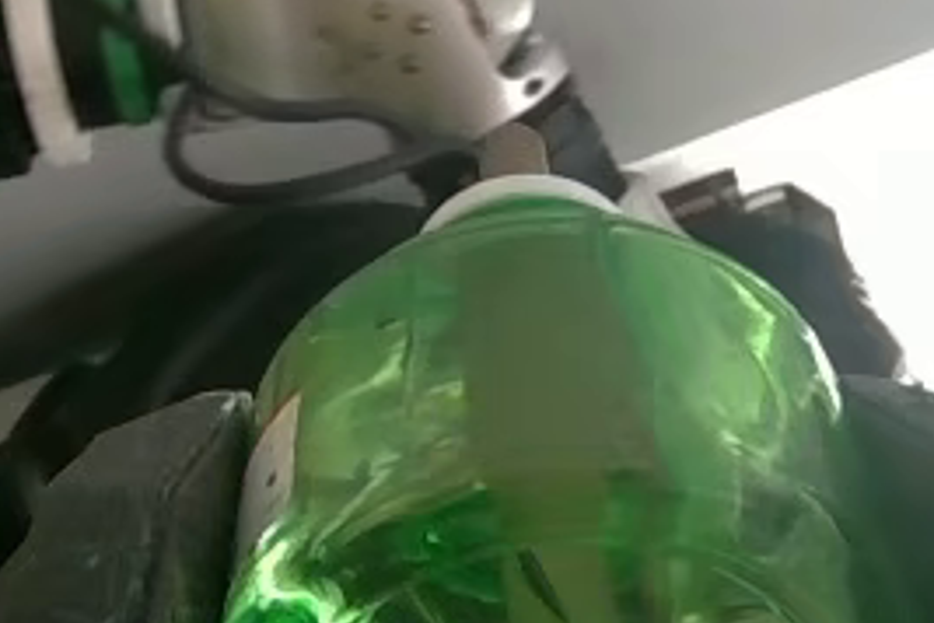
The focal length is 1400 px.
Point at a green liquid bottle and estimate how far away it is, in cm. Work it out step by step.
Location: (536, 547)
Edges: (231, 590), (842, 514)
Span in pixels = √((842 - 231)² + (590 - 514)²) = 616 px
Actual span ≈ 3.5 cm
Distance from the camera = focal length · actual span / span in pixels = 1400 · 3.5 / 616 = 8.0 cm
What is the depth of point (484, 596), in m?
0.08
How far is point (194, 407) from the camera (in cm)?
9.4
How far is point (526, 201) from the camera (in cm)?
11.2
